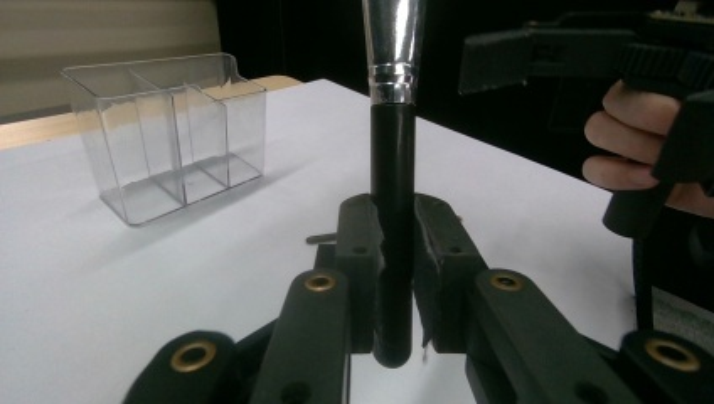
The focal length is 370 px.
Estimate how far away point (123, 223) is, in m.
0.272
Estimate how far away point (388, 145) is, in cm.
8.4
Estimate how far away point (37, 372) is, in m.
0.179
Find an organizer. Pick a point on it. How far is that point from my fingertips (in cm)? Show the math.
Where the fingertips would meet: at (388, 226), depth ≈ 11.4 cm
Organizer: at (169, 113), depth ≈ 24.8 cm
Ahead = object depth - fingertip depth = 24.8 - 11.4 = 13.4 cm
Right of the fingertips ≈ -13.8 cm
Down from the fingertips ≈ -6.8 cm
Total distance = sqrt(ahead^2 + right^2 + down^2) = sqrt(13.4^2 + (-13.8)^2 + (-6.8)^2) = 20.4 cm
